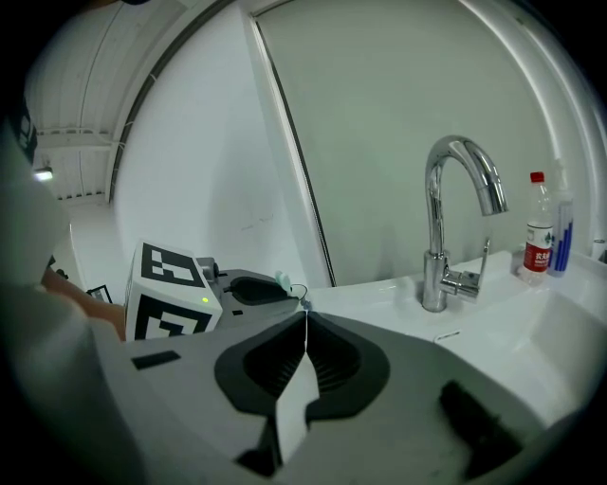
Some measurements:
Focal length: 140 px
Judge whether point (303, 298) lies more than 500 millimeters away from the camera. no
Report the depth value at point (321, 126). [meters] Close to 0.395 meters.
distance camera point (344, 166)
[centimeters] Depth: 40.5 centimeters.
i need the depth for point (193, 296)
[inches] I'd estimate 3.2 inches.
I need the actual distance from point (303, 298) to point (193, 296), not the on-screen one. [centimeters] That's roughly 18.7 centimeters.
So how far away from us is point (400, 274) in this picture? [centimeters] Maybe 42.1 centimeters.
